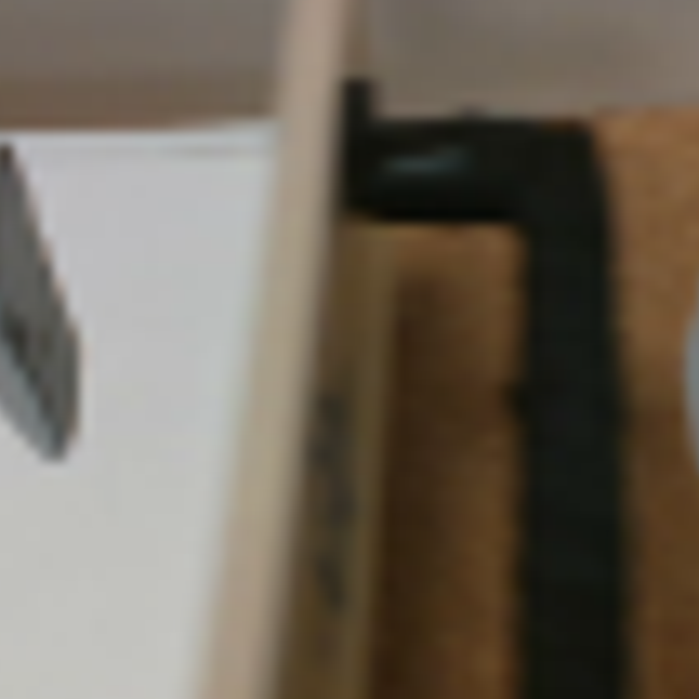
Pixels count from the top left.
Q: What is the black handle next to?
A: A thin, pale, upright panel edge.
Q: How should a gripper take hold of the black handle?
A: Close around the bar, then pull gently.
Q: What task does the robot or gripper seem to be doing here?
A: It seems to be opening or closing a drawer or door that has a handle.
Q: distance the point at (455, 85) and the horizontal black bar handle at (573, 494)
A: The distance is about 12.5 inches.
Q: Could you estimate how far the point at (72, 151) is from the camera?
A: Estimated at 17.2 inches.
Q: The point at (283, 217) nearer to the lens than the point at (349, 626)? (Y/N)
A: Y
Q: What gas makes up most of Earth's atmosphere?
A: Nitrogen.
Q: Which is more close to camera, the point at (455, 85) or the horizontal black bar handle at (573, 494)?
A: Looks like the horizontal black bar handle at (573, 494).
